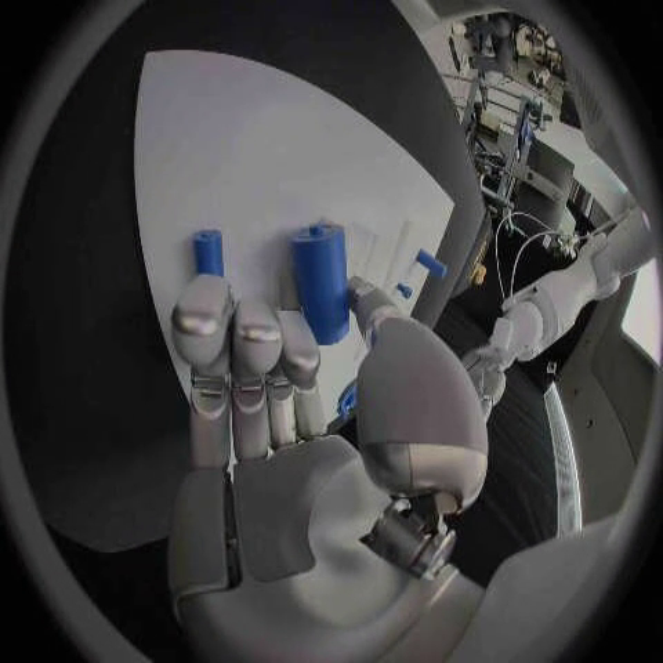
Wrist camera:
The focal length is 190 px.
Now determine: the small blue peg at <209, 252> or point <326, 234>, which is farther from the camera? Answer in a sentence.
Between the small blue peg at <209, 252> and point <326, 234>, the greater distance from the camera belongs to point <326, 234>.
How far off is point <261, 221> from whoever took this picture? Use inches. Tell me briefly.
The depth of point <261, 221> is 3.8 inches.
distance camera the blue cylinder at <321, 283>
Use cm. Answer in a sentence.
Along the camera's viewing axis, the blue cylinder at <321, 283> is 10.8 centimetres out.
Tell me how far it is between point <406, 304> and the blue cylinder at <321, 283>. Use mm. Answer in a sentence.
The estimated distance from the blue cylinder at <321, 283> to point <406, 304> is 243 millimetres.
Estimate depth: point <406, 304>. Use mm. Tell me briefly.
Point <406, 304> sits 304 millimetres from the camera.
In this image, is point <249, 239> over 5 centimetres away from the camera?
Yes
